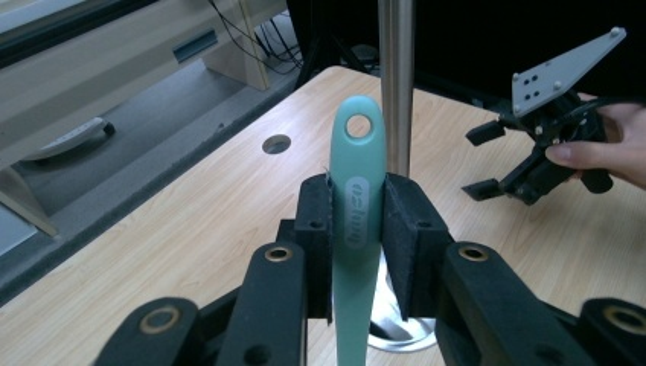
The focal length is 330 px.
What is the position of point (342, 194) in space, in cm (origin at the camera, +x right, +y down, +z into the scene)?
(0.6, 0.3, 10.0)

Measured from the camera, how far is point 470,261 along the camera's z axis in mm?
68

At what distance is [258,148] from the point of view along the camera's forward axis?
0.561 m

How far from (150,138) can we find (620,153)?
6.067ft

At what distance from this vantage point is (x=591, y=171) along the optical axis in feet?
1.072

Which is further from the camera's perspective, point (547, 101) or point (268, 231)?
point (268, 231)

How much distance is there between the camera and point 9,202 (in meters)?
1.145

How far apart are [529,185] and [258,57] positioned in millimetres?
1665

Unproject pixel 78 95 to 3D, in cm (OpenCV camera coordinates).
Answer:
(-90.1, -32.3, 120.7)

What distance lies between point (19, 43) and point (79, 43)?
0.413 meters

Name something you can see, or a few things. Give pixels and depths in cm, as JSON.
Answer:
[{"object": "steel pole", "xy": [396, 75], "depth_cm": 20.0}, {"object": "utensil", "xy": [358, 199], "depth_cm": 10.0}]

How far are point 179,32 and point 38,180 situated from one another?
1019mm

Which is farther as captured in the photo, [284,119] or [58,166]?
[58,166]

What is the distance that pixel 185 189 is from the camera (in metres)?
0.521

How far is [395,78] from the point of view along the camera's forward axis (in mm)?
202

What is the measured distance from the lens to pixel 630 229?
1.207 feet

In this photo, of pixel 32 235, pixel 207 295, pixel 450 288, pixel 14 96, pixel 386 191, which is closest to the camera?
pixel 450 288

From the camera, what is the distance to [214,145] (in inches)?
62.74
